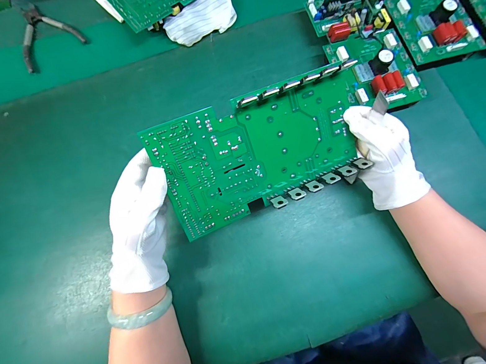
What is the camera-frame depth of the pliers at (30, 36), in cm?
42.2
